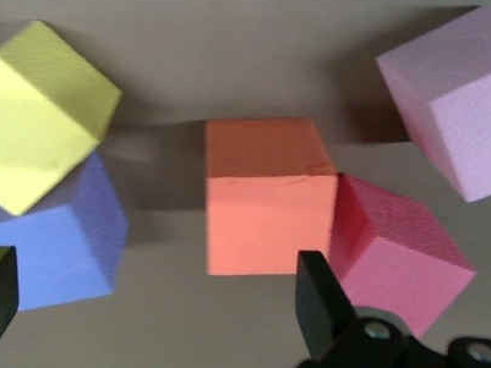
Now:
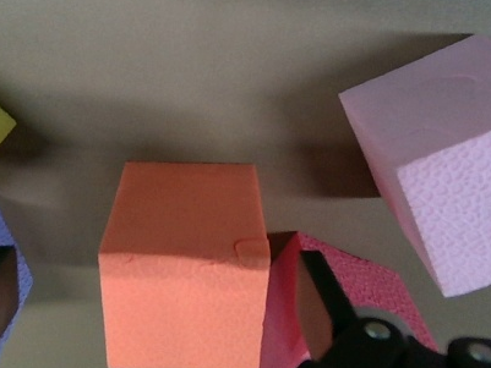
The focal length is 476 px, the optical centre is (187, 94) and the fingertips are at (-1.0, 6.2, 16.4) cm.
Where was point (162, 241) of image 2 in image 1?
[253, 169]
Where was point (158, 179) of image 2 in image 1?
[236, 130]
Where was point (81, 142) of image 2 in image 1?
[171, 105]
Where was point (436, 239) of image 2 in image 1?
[460, 155]
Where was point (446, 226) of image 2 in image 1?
[467, 145]
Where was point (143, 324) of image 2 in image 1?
[239, 234]
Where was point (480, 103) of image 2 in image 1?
[489, 53]
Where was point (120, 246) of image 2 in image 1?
[223, 173]
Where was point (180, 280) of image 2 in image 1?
[268, 197]
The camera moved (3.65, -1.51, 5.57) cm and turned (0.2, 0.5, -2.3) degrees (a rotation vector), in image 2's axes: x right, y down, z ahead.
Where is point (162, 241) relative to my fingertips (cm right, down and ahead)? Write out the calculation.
In image 1: (253, 169)
Lens distortion: small
Corrected for the turn = (253, 169) rotated by (-0.2, -0.5, 2.3) degrees = (246, 173)
Shift in x = 246 - 162 = 84 px
Pixels from centre = 246 - 187 = 59 px
Depth = (focal length * move right - pixels from centre * move ahead) / shift = (476 * 3.65 - 59 * 5.57) / 84 = (1737.4 - 328.63) / 84 = 1408.77 / 84 = 16.8 cm
Right of the camera = (x - centre x) * depth / focal length = (162 - 187) * 16.8 / 476 = -0.9 cm
Down from the camera = (y - centre y) * depth / focal length = (241 - 94) * 16.8 / 476 = 5.2 cm
From the fingertips = (right, down, depth) - fingertips = (-0.9, 5.2, 16.8) - (-1.0, 6.2, 16.4) = (0.1, -1.0, 0.4) cm
Would closing now pinch that exact spot? yes
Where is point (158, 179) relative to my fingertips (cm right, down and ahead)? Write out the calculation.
In image 1: (236, 130)
Lens distortion: small
Corrected for the turn = (236, 130) rotated by (-0.2, -0.5, 2.3) degrees = (230, 133)
Shift in x = 230 - 158 = 72 px
Pixels from centre = 230 - 187 = 43 px
Depth = (focal length * move right - pixels from centre * move ahead) / shift = (476 * 3.65 - 43 * 5.57) / 72 = (1737.4 - 239.51) / 72 = 1497.89 / 72 = 20.8 cm
Right of the camera = (x - centre x) * depth / focal length = (158 - 187) * 20.8 / 476 = -1.3 cm
Down from the camera = (y - centre y) * depth / focal length = (179 - 94) * 20.8 / 476 = 3.7 cm
From the fingertips = (right, down, depth) - fingertips = (-1.3, 3.7, 20.8) - (-1.0, 6.2, 16.4) = (-0.3, -2.5, 4.4) cm
Would closing now pinch that exact spot? no
